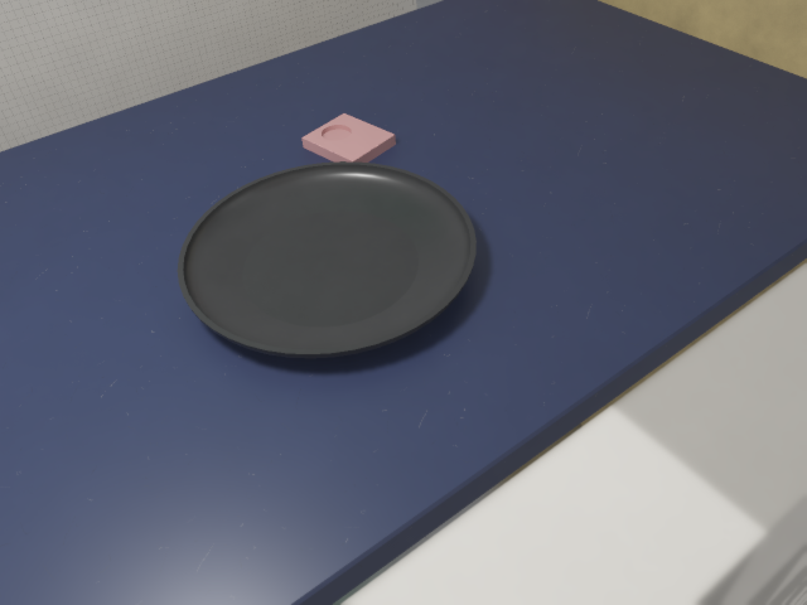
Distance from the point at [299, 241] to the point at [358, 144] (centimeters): 14.3
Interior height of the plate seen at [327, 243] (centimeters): 2.2
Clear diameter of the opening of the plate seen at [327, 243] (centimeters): 22.7
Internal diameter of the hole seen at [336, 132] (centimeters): 3.0
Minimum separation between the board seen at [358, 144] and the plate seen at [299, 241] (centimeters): 2.2
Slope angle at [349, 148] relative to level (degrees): 0
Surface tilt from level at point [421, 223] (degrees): 15
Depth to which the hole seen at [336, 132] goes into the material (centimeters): 0.5
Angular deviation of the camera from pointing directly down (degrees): 46
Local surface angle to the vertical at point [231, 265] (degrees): 77
